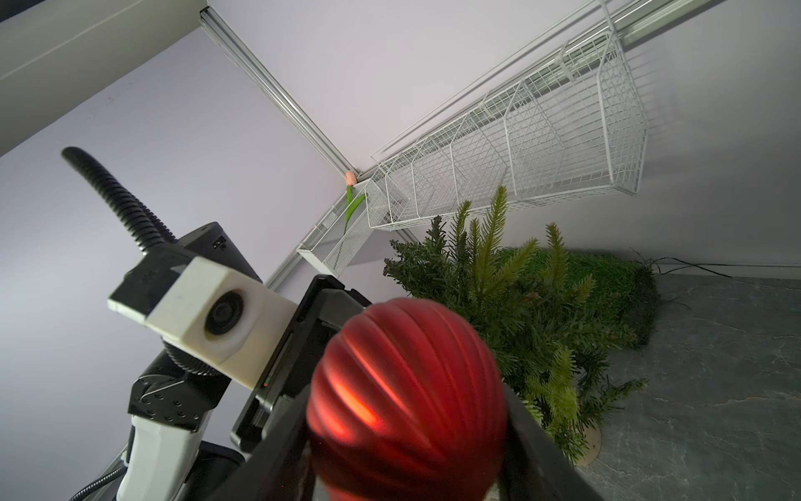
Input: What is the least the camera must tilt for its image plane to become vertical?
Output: 23°
